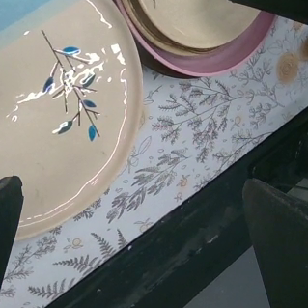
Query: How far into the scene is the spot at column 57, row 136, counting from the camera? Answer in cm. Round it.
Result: 28 cm
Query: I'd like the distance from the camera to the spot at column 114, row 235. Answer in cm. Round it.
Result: 37 cm
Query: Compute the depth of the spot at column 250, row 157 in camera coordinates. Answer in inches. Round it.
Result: 18 in
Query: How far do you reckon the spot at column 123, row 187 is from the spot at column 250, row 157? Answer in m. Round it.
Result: 0.18 m
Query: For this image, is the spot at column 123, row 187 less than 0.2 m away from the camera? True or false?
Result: False
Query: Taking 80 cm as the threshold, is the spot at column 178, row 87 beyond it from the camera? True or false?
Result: False
